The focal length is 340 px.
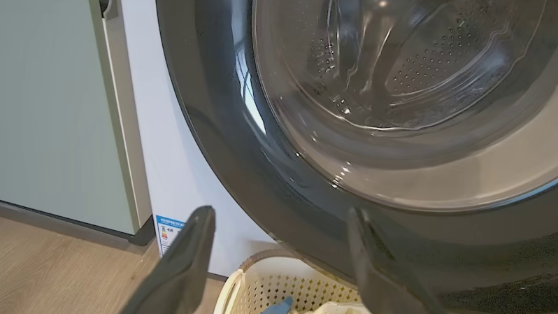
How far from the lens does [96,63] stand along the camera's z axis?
0.417 meters

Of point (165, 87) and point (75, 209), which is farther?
point (75, 209)

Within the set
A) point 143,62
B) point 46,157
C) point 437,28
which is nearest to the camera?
point 437,28

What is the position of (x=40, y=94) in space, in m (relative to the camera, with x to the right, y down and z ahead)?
(-0.322, -0.084, 0.462)

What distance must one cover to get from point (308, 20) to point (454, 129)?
8.03 inches

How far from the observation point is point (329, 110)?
1.333ft

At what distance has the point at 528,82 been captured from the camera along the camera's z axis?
13.37 inches

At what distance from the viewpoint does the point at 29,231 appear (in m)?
0.704

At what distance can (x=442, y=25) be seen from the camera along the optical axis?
1.109 ft

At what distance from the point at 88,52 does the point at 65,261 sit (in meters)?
0.444

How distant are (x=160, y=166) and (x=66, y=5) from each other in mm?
221

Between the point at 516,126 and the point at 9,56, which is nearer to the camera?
the point at 516,126

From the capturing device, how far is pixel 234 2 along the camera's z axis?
0.333 m

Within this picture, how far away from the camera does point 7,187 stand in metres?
0.598

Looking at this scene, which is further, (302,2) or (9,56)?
(9,56)

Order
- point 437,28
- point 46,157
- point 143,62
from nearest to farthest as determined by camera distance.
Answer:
point 437,28 < point 143,62 < point 46,157

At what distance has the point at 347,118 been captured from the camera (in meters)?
0.409

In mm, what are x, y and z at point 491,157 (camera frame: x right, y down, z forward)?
(238, 0, 380)

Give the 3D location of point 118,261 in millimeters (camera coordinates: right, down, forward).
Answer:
(-311, 202, 659)

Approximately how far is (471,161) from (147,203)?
480mm

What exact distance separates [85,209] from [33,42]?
0.930 feet

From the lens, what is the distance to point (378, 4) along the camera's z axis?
34.1cm

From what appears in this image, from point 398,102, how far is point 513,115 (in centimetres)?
11.9
